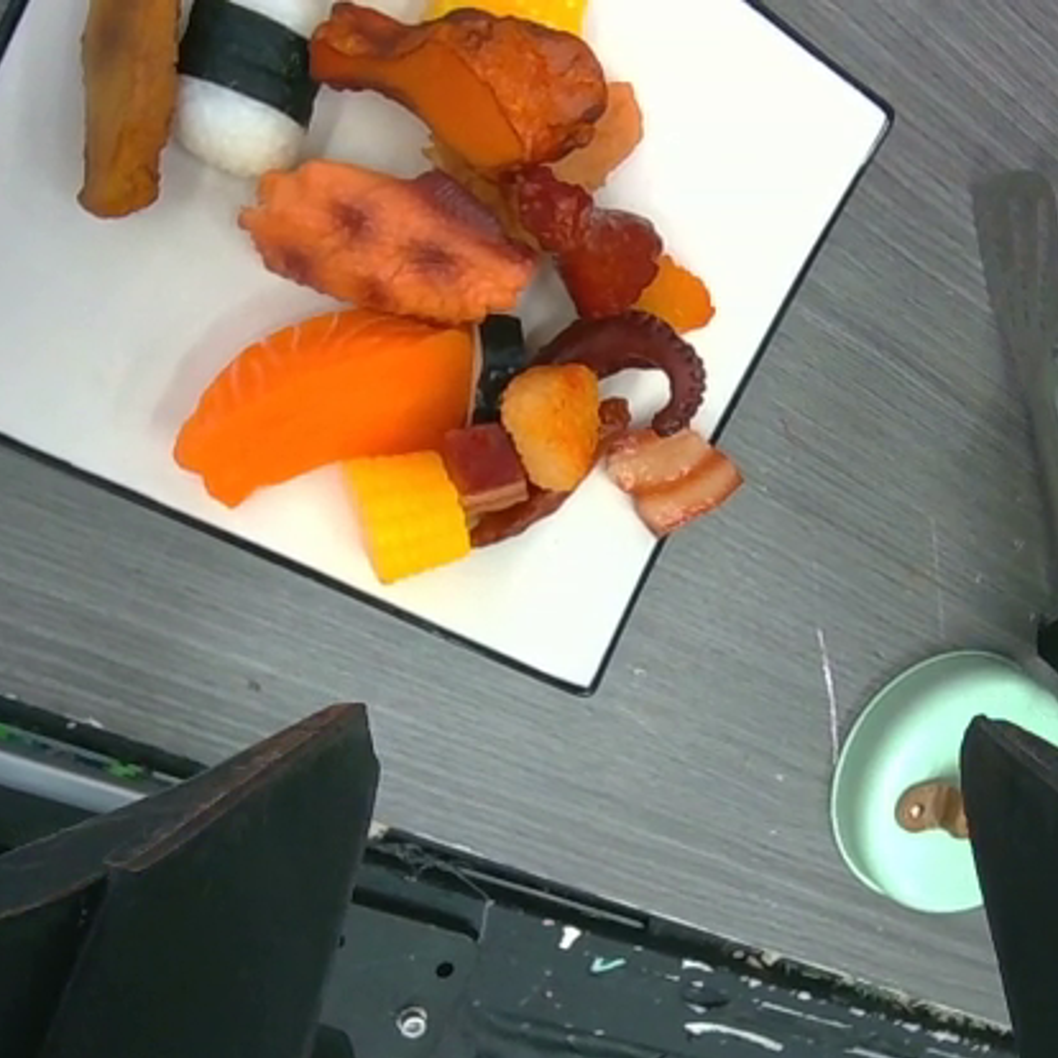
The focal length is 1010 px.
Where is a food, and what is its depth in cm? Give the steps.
Position in the image: (348, 384)
Edge pixels: (178, 439), (472, 353)
Size in the image = √((472 − 178)² + (439 − 353)²) = 306 px
Real size ≈ 8.0 cm
Depth = focal length × real size ÷ size in the image = 1010 × 8.0 ÷ 306 = 26.4 cm
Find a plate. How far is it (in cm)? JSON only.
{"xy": [62, 333], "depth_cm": 26.1}
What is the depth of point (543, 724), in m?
0.35
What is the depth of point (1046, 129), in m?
0.36
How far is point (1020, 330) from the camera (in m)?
0.38
